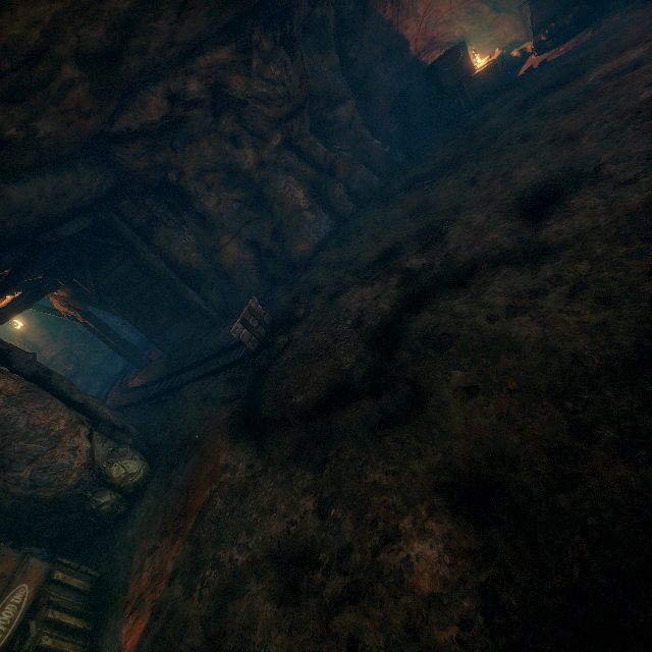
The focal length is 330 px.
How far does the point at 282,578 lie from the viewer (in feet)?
8.41

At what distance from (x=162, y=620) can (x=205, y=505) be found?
1052mm

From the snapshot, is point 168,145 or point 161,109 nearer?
point 161,109

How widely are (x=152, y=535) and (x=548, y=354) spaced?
4936 millimetres

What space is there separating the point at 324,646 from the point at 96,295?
35.5ft

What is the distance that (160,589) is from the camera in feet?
11.1

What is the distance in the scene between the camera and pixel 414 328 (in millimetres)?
3902

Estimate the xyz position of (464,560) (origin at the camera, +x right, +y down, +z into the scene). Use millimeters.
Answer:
(828, 1409, 1956)

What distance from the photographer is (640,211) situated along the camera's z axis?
10.3ft

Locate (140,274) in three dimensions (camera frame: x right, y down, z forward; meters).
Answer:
(-5.50, -1.52, 9.65)

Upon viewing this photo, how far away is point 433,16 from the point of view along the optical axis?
39.9 feet

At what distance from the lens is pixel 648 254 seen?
2.75 m

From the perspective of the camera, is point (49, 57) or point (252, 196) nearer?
point (49, 57)

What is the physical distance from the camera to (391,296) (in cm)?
468

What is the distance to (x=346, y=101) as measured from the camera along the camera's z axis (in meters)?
10.5

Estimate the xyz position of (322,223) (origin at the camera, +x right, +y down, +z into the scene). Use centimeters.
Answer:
(-10, -296, 943)

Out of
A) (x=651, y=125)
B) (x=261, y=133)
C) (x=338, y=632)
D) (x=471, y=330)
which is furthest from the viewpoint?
(x=261, y=133)

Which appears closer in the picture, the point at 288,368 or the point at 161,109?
the point at 288,368

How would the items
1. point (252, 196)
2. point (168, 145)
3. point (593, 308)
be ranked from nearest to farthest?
point (593, 308)
point (168, 145)
point (252, 196)

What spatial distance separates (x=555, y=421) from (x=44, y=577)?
5307mm

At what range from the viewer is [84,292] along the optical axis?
10539mm

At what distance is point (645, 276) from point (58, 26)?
6.54 meters

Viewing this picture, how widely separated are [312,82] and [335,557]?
11.3m
